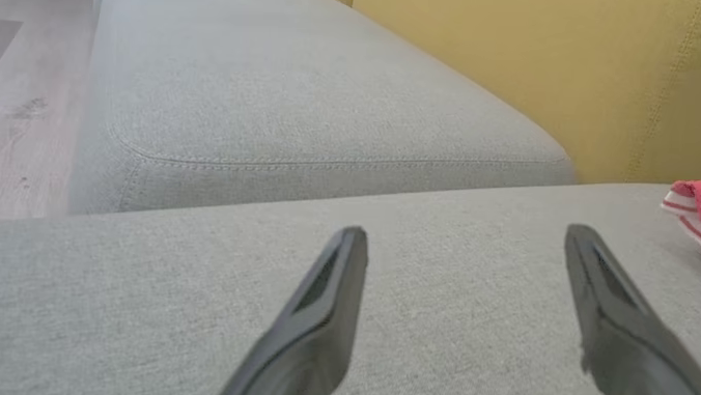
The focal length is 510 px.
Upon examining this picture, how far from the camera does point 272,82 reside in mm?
585

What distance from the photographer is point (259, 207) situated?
33.0 cm

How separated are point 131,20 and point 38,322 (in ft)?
2.306

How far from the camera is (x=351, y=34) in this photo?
0.883m

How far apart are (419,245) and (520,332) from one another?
0.281 feet

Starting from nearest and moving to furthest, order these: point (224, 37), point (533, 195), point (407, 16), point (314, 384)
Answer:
point (314, 384), point (533, 195), point (224, 37), point (407, 16)

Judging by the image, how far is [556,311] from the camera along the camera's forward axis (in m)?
0.240

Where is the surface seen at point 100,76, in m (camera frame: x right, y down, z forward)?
(-0.288, -0.143, 0.664)

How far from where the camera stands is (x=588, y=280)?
81mm

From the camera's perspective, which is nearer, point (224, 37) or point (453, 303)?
point (453, 303)

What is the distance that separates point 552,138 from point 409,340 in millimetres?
541

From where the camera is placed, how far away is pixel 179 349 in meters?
0.202

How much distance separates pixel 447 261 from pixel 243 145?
264mm

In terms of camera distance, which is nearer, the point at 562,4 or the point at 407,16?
the point at 562,4

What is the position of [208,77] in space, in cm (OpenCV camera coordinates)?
(-14.5, -12.7, 57.5)

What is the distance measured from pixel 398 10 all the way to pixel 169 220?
105.3 centimetres

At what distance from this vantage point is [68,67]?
161.1 cm

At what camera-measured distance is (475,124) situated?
0.604 metres

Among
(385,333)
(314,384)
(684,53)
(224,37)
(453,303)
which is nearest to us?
(314,384)

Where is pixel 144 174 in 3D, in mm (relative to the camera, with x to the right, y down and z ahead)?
(-165, -19, 459)

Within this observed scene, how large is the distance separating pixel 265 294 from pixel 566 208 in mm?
253

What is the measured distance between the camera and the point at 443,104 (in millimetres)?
627

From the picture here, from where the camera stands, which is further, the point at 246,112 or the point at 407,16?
the point at 407,16
